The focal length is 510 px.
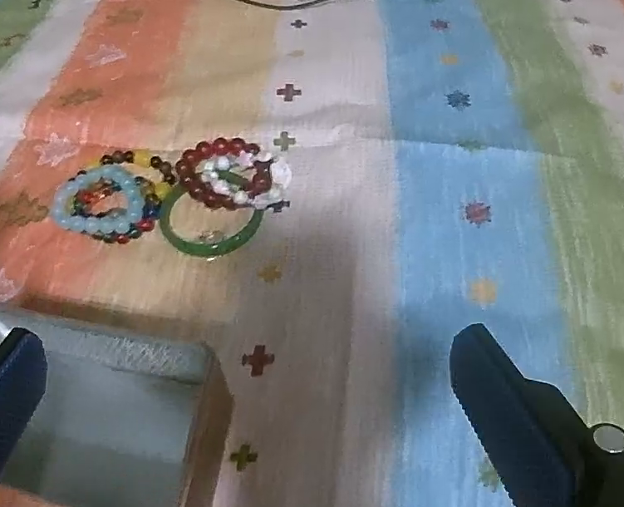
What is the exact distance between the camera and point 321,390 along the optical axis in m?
0.28

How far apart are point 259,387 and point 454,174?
0.663 feet

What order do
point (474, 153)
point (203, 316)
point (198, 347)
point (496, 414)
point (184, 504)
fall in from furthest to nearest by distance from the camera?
1. point (474, 153)
2. point (203, 316)
3. point (198, 347)
4. point (184, 504)
5. point (496, 414)

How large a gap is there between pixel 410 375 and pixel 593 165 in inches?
9.35

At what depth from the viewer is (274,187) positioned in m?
0.36

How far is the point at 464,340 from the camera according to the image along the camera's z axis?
11.2 cm

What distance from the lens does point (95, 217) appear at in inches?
13.36

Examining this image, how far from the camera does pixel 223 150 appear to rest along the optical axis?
377mm

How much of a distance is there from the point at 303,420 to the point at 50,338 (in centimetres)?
14.6

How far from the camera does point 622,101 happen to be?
1.363 feet

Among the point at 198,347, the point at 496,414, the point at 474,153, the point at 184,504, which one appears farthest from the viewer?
the point at 474,153

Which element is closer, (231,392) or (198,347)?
(198,347)

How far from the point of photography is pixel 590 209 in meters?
0.35

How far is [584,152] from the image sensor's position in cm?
37.6

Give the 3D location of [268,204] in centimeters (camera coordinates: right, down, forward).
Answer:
(-2.9, -3.3, 34.9)

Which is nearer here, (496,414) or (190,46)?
(496,414)

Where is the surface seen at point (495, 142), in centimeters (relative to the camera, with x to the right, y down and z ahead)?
(14.6, -8.3, 37.8)

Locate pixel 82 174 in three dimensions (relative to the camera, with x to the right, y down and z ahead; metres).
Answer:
(-0.175, -0.058, 0.361)

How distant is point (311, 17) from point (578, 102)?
0.904ft

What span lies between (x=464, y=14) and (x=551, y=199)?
0.25 meters

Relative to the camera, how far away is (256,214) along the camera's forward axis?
34.5 cm

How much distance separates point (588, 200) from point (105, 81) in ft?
1.40

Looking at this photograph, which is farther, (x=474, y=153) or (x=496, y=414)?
(x=474, y=153)
